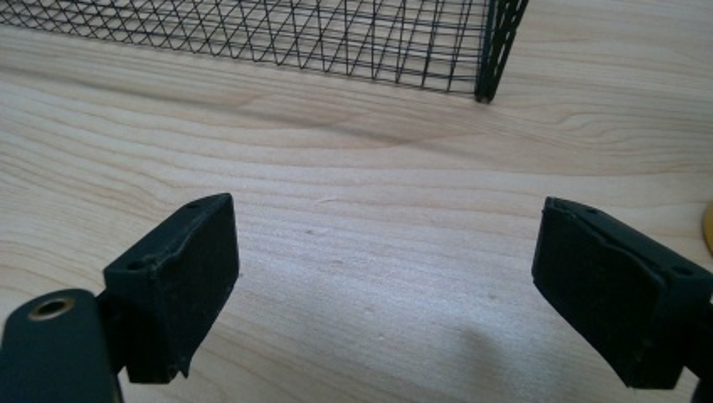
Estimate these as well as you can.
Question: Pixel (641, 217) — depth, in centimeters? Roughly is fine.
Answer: 14

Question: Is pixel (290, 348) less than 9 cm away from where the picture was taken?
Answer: no

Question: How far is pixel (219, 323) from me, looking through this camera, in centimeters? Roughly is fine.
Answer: 12

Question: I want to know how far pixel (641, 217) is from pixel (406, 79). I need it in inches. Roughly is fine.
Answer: 5

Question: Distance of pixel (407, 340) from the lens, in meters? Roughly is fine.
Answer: 0.12

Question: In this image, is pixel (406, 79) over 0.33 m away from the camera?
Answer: no

